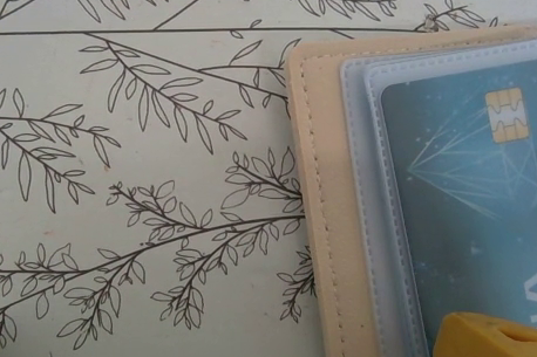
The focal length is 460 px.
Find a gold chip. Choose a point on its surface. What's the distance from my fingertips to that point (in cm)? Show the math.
Where the fingertips would meet: pixel (210, 339), depth ≈ 9.3 cm
Gold chip: pixel (502, 112), depth ≈ 9.7 cm
Forward = object depth - fingertip depth = 9.7 - 9.3 = 0.4 cm
Right of the fingertips ≈ 6.2 cm
Down from the fingertips ≈ -4.6 cm
Straight-line distance = sqrt(forward^2 + right^2 + down^2) = sqrt(0.4^2 + 6.2^2 + (-4.6)^2) = 7.7 cm
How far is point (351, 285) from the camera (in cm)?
10.0
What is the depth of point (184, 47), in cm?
10.7
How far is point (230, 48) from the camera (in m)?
0.107
